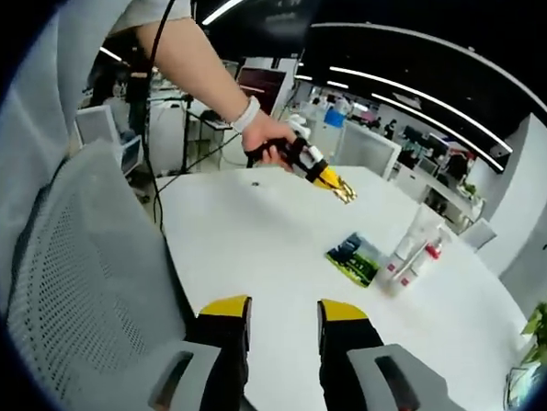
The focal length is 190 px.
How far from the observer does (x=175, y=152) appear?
1.618 metres

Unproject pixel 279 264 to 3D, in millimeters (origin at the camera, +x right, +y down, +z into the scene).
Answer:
(11, 108, 347)

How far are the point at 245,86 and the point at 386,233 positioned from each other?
875 mm

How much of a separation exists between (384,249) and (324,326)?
47.6 cm

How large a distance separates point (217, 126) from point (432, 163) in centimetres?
407.2

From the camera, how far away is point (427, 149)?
138.33 inches

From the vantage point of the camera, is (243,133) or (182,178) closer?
(243,133)

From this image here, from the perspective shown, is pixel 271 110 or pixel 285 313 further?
pixel 271 110

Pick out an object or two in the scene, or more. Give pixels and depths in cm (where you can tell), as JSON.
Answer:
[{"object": "flat green packet", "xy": [353, 258], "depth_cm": 39.1}, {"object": "mesh chair", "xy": [85, 283]}, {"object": "white table", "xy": [251, 246], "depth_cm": 36.8}]

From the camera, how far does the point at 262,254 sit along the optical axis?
0.359 m

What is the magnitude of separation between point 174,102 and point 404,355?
76.86 inches

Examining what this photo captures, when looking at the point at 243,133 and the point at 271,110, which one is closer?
the point at 243,133

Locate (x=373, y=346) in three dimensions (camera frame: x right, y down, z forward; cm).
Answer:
(3.8, 5.5, 5.3)

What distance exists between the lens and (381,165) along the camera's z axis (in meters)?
1.145

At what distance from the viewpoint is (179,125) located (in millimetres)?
1496

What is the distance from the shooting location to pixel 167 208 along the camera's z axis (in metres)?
0.400

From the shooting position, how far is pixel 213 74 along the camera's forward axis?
234mm

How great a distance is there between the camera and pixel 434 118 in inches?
142.11
